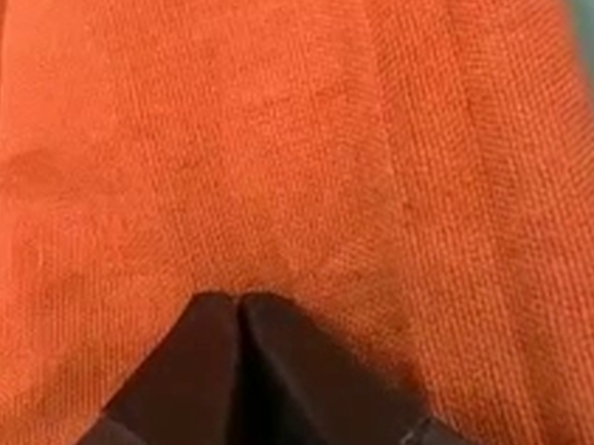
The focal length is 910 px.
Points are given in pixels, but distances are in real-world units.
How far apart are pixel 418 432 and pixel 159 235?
47mm

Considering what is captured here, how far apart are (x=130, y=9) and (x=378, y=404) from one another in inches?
2.56

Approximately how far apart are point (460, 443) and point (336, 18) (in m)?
0.058

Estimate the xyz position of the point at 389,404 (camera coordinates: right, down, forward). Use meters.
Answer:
(0.007, 0.015, 0.080)

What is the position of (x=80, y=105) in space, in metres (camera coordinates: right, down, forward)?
(-0.029, -0.015, 0.117)

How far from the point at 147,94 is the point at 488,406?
0.181 feet

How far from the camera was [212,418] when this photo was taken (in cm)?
7.5

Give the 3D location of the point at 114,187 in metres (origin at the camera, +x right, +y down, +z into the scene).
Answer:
(-0.023, -0.004, 0.113)

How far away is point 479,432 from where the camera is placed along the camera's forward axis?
102mm

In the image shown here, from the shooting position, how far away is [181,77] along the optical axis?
0.379 feet

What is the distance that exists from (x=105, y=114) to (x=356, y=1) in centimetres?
3.5

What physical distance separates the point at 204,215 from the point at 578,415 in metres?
0.047

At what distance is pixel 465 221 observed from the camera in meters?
0.106

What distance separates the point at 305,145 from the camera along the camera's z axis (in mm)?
110

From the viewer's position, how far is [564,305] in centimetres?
10.4

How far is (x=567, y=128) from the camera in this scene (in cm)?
10.7

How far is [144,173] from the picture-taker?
0.372 feet

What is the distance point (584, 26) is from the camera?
0.111 m
